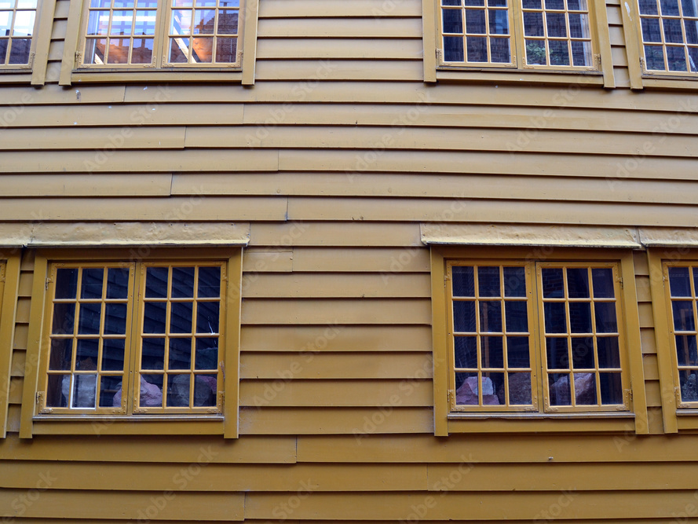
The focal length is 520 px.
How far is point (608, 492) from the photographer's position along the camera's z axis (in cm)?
440

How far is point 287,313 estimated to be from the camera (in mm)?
4488

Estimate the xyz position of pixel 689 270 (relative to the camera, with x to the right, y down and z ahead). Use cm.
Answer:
(309, 8, 477)

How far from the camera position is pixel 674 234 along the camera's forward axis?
4.77 m

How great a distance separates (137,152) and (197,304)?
5.10ft

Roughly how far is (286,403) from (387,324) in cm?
110

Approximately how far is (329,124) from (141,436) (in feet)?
10.6

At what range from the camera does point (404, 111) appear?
16.1 ft

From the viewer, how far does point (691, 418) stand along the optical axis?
176 inches

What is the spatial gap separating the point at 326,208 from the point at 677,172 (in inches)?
130

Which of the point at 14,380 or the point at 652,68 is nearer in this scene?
the point at 14,380

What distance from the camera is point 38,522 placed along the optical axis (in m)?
4.27

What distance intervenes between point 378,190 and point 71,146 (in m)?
2.90

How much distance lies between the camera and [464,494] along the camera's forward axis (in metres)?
4.37

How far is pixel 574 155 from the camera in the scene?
4891 mm

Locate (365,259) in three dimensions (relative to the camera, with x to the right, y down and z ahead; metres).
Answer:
(0.15, -0.02, 4.58)

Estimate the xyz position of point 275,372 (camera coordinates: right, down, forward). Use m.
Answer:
(-0.63, 0.95, 4.41)

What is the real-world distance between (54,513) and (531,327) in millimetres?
4352

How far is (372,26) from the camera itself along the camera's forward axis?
507 cm
